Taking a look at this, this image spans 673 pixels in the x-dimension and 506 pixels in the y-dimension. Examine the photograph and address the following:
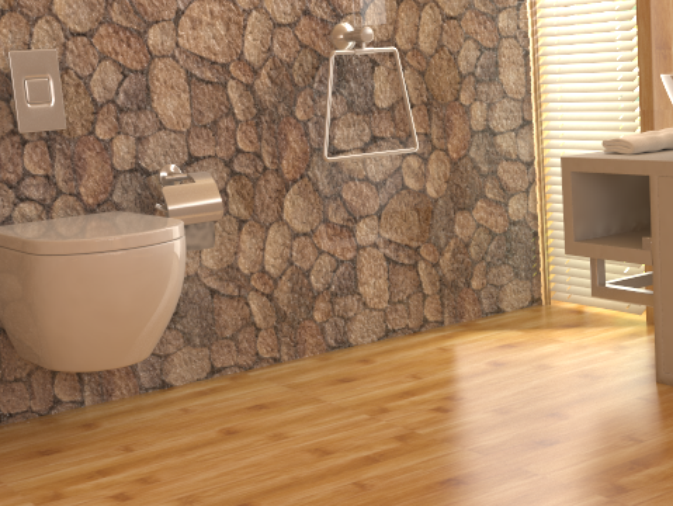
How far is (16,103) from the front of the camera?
3.19 m

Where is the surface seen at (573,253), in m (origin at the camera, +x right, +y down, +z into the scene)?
(0.64, 0.00, 3.33)

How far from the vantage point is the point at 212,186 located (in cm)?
336

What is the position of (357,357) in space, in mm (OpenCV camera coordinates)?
(63, 309, 3679)

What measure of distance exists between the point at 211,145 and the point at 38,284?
78 cm

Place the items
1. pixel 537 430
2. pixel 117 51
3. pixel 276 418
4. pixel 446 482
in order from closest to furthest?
pixel 446 482 < pixel 537 430 < pixel 276 418 < pixel 117 51

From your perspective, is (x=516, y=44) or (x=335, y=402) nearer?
(x=335, y=402)

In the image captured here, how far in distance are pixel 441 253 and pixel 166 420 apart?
115cm

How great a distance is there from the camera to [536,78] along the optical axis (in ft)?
13.4

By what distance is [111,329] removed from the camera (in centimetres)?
292

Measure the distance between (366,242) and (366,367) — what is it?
0.43 meters

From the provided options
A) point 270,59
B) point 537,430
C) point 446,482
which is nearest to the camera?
point 446,482

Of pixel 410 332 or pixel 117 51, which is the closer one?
pixel 117 51

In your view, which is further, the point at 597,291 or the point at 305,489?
the point at 597,291

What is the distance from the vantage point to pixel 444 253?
3.94m

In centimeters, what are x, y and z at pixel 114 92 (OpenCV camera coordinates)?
(-57, -42, 333)

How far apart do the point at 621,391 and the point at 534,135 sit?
1262mm

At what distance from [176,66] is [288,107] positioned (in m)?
0.36

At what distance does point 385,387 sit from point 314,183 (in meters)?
0.69

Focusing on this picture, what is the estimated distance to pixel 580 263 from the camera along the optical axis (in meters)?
4.05

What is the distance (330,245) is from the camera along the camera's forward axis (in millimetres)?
3717

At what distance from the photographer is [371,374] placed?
11.4 ft

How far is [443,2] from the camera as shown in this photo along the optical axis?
3857 mm
